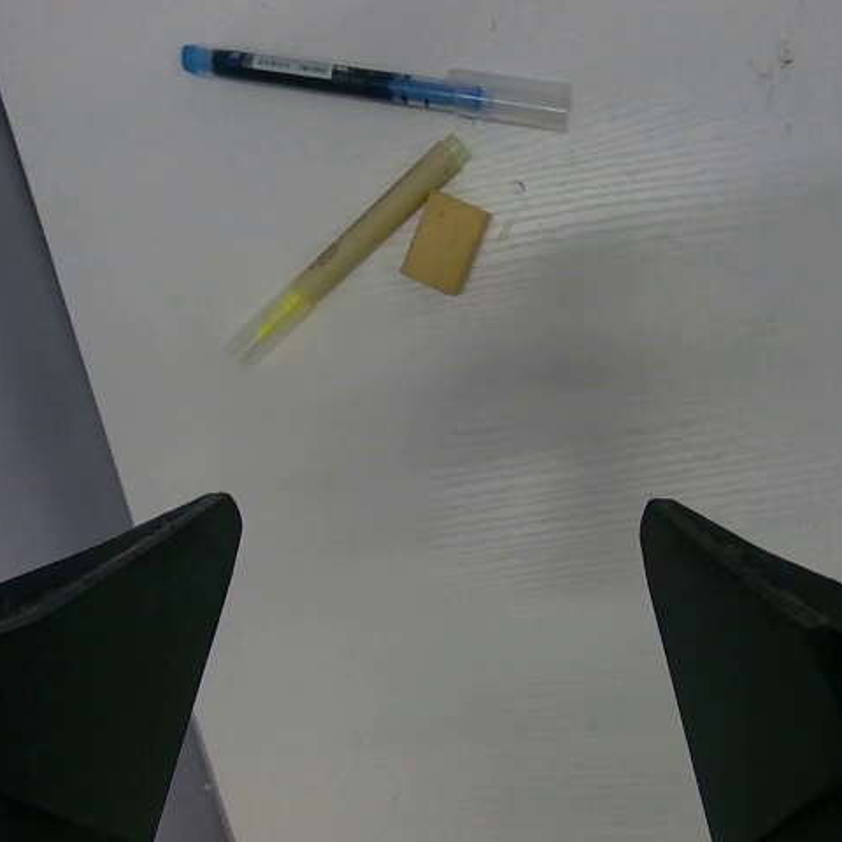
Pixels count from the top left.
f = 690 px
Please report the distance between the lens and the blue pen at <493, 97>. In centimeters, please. Approximately 24.0 centimeters
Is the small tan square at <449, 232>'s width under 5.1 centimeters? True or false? True
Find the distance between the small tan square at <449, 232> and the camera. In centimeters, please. Approximately 24.4 centimeters
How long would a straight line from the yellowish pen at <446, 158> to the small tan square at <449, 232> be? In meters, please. Approximately 0.026 meters
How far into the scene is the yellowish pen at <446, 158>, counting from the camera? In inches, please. Approximately 9.5 inches
